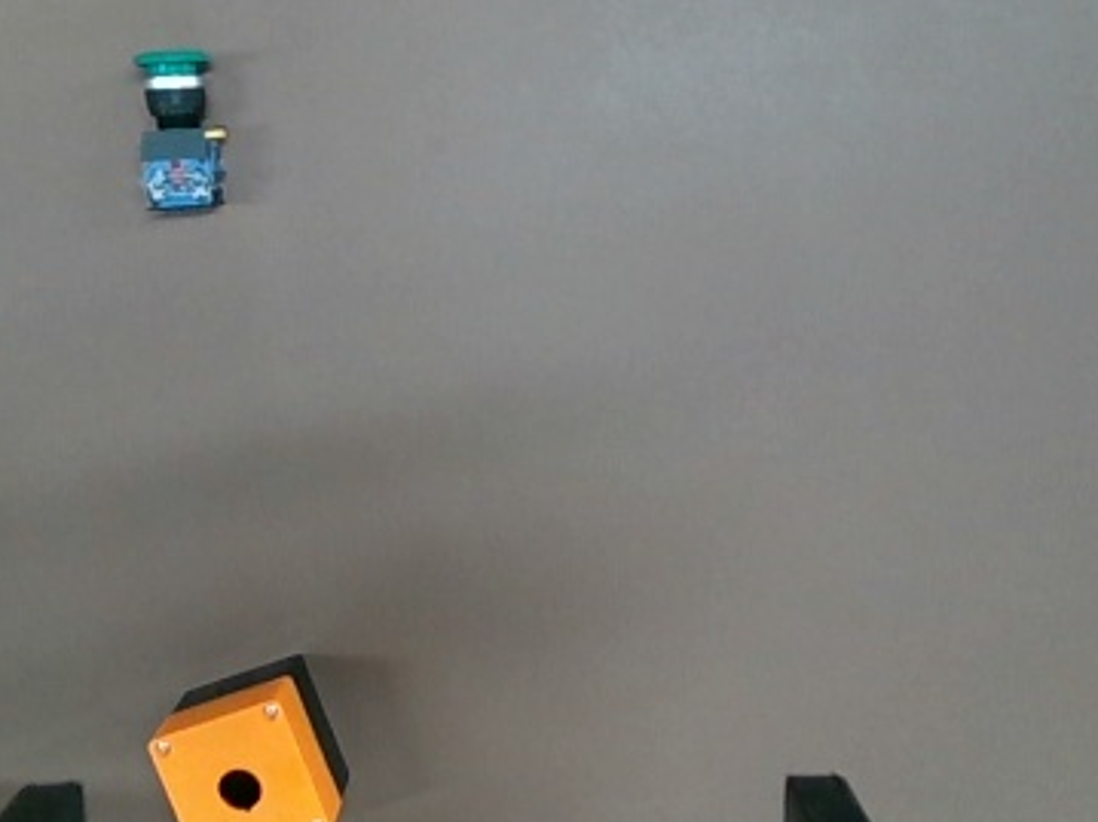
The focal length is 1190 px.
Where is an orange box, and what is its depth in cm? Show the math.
Pixel: (246, 756)
Edges: (170, 800), (333, 736)
Apparent size = sqrt((333 - 170)^2 + (800 - 736)^2) = 175 px
Physical size: about 8.8 cm
Depth = focal length * physical size / apparent size = 1190 * 8.8 / 175 = 59.8 cm
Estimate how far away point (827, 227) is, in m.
0.62
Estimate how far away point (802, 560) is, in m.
0.64
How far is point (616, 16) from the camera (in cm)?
60.3
